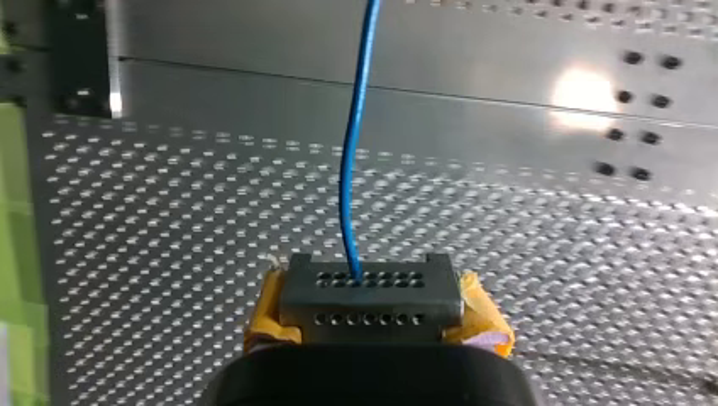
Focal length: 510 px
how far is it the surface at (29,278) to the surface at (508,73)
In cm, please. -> 47.4 centimeters
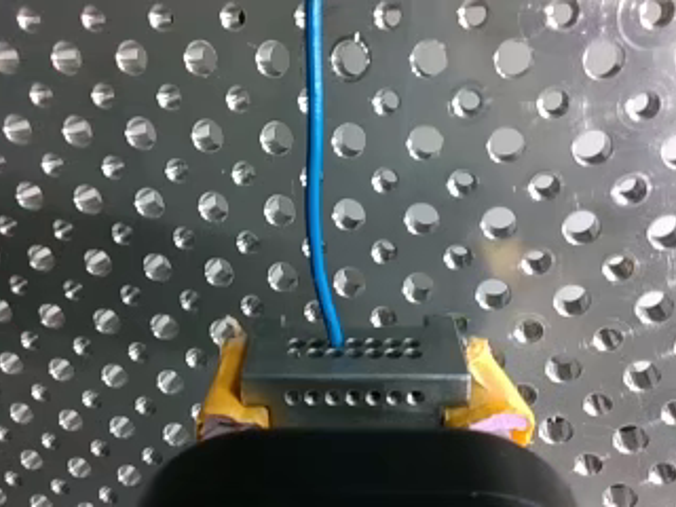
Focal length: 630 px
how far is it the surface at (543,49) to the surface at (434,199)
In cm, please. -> 4.4 centimeters
